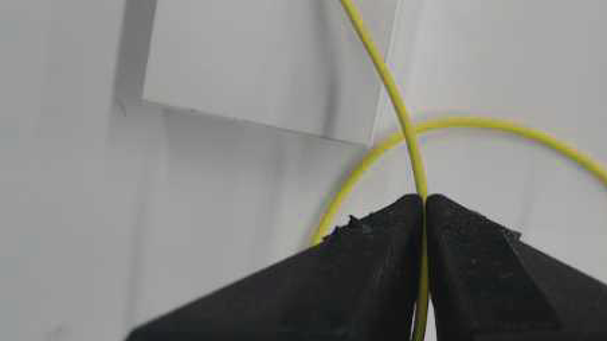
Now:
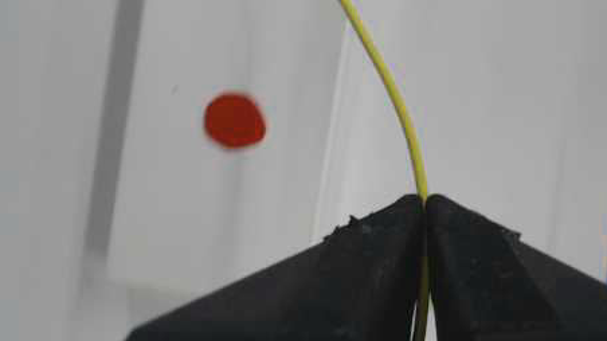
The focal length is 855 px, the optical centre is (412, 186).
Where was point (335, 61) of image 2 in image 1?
out of view
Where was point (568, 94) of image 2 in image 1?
out of view
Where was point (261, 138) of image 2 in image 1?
out of view
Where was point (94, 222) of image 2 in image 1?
[128, 41]
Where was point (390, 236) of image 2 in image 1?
on the gripper
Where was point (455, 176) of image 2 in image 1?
[550, 5]
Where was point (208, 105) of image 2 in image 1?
out of view
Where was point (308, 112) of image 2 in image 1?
out of view
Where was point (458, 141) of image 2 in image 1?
out of view
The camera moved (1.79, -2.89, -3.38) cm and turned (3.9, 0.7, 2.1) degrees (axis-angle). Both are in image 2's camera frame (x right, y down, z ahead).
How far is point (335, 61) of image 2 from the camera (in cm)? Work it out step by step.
Match in image 1: out of view, so can't triangulate
Estimated depth ≈ 23.0 cm
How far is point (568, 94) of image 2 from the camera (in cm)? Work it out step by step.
Match in image 1: out of view, so can't triangulate
Estimated depth ≈ 25.1 cm
